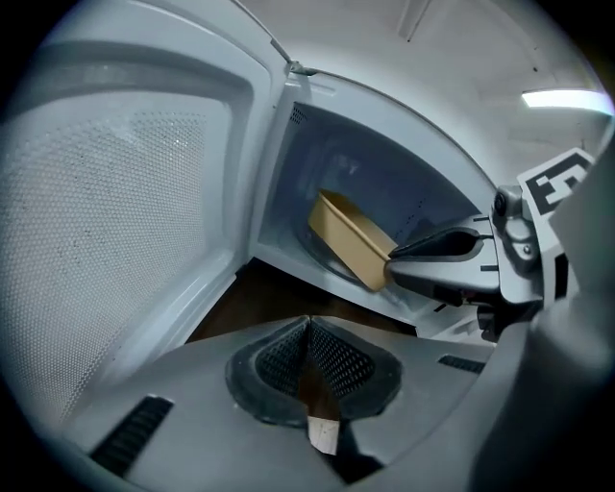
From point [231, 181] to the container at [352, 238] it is 0.134 m.
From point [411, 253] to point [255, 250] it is 0.199 m.
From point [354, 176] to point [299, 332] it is 0.365 m.
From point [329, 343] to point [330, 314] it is 0.140 m.
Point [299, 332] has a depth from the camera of 0.092 m.
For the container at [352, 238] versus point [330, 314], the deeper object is point [330, 314].
